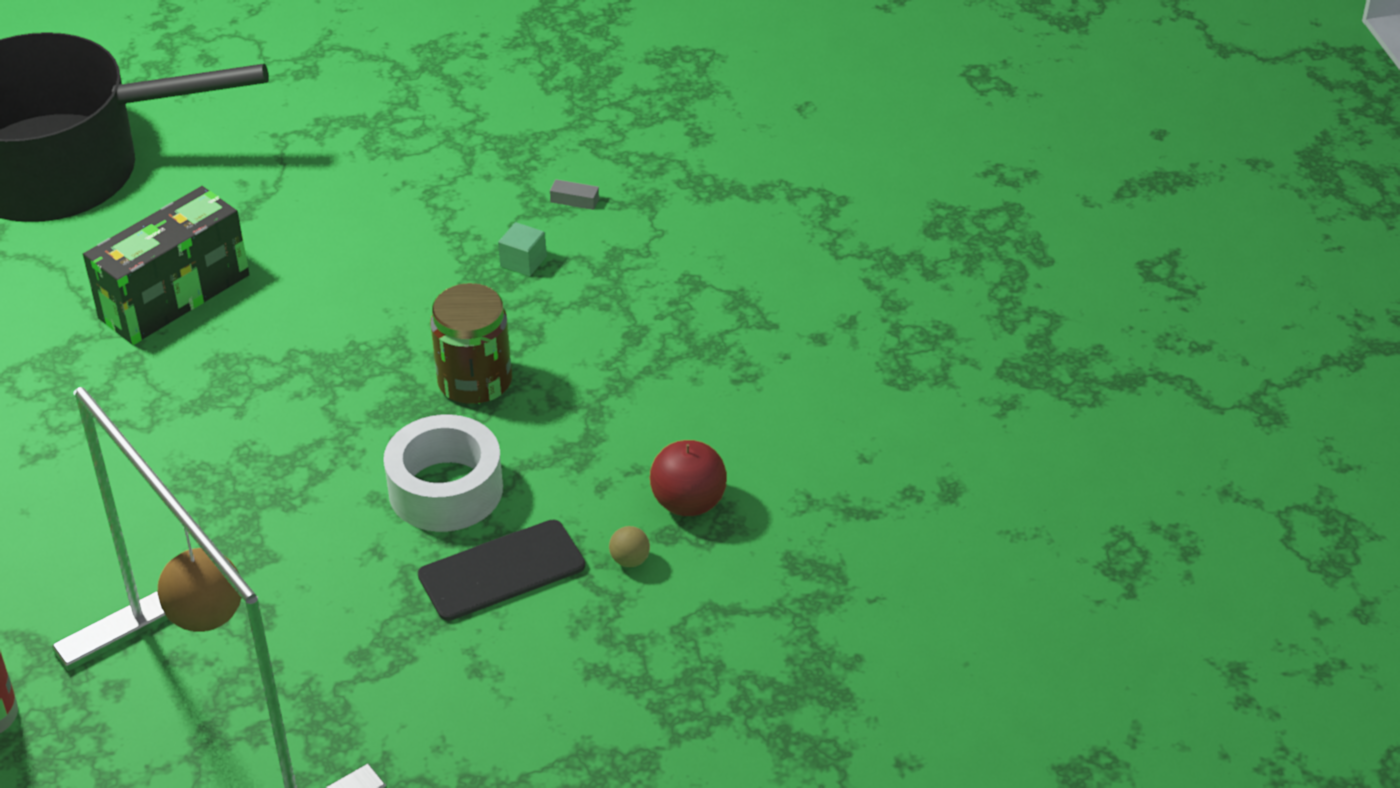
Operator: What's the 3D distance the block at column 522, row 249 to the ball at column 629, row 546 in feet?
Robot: 1.5ft
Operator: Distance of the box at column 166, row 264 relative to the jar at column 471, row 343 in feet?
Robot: 1.2ft
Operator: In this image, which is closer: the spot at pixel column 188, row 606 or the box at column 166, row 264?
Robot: The spot at pixel column 188, row 606
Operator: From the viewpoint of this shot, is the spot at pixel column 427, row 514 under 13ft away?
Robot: Yes
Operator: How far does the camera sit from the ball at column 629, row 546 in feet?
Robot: 7.4ft
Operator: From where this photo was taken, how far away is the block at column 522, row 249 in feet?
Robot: 8.4ft
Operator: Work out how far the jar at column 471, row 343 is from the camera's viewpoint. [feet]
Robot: 7.8ft
